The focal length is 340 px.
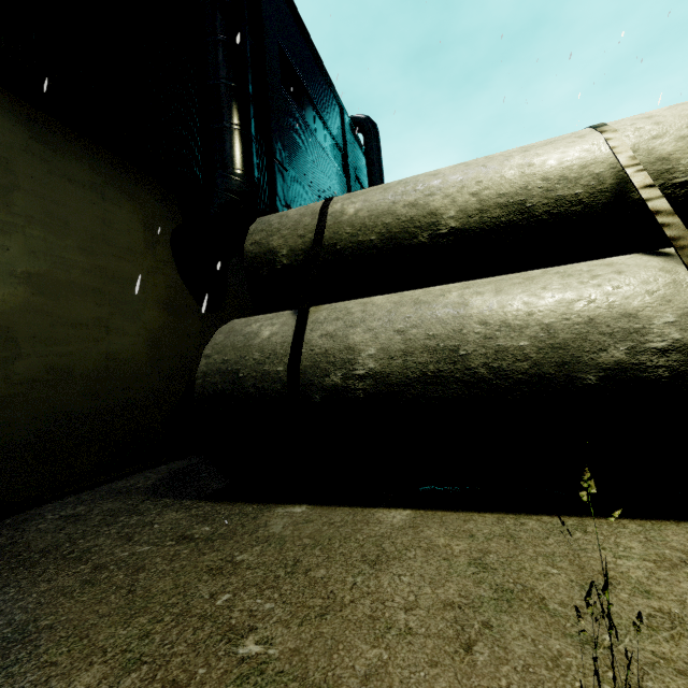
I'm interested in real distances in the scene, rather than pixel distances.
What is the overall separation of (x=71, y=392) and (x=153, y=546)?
2.94 m

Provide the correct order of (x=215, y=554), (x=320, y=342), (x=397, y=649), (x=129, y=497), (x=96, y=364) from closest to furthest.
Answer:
(x=397, y=649) → (x=215, y=554) → (x=320, y=342) → (x=129, y=497) → (x=96, y=364)

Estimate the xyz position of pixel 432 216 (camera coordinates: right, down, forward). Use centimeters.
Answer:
(99, -142, 384)

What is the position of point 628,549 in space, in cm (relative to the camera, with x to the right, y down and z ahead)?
(161, 117, 195)

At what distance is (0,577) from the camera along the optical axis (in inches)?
89.6

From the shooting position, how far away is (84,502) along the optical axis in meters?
3.74

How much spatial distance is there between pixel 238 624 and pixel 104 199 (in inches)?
229

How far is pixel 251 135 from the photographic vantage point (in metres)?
6.32

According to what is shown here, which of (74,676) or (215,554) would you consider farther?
(215,554)

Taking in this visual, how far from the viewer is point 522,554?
6.57 feet

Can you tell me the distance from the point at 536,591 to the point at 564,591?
13cm

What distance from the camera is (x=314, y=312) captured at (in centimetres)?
369

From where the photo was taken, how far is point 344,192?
1722 cm

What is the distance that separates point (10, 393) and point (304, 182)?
36.3ft

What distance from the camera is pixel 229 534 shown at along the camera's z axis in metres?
2.61

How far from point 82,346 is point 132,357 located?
0.74 meters

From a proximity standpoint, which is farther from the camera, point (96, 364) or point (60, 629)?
point (96, 364)

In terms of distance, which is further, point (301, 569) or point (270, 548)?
point (270, 548)

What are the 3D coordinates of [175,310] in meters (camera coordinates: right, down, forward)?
(-3.02, -0.61, 6.18)

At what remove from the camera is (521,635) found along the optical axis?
1414 millimetres

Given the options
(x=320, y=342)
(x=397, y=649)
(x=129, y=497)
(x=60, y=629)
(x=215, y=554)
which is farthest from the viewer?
(x=129, y=497)

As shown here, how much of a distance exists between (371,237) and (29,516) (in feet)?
15.2

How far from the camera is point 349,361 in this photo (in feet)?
9.96
